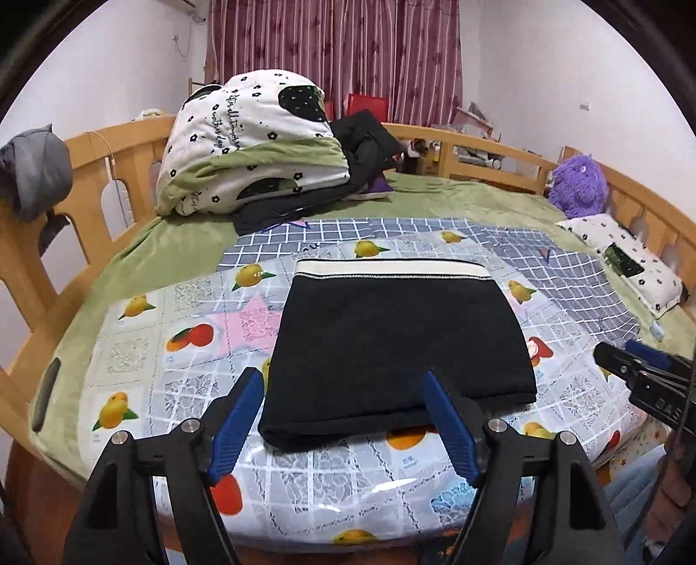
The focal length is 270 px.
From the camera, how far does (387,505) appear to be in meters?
0.201

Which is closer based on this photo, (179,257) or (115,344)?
(115,344)

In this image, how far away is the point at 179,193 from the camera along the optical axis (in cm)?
65.6

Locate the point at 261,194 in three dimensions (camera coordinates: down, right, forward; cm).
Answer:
(-30.4, -23.2, 68.5)

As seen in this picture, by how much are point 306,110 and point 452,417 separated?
814 mm

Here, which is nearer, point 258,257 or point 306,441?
point 306,441

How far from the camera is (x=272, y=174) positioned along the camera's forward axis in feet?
2.150

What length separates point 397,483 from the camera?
0.216 meters

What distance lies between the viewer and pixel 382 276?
1.340 feet

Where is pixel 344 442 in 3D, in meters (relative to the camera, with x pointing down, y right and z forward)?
(0.148, 0.001, 0.256)

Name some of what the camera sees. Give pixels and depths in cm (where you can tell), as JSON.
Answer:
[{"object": "black pants", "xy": [400, 343], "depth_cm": 31.8}, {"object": "spotted pillow", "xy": [627, 260]}, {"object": "rolled quilt", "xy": [247, 144], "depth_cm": 61.3}, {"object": "wooden rail", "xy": [478, 152]}, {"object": "purple plush toy", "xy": [578, 185]}, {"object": "fruit-print cover", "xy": [144, 347], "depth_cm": 33.8}]

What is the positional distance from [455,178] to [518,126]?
119.2 centimetres

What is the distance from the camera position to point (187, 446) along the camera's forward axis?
0.062m

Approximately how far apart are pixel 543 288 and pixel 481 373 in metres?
0.380

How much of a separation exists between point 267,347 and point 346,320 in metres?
0.115

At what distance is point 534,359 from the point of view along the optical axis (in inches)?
13.36

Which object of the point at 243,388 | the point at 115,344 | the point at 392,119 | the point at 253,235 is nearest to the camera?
the point at 243,388

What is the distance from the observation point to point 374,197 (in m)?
0.865
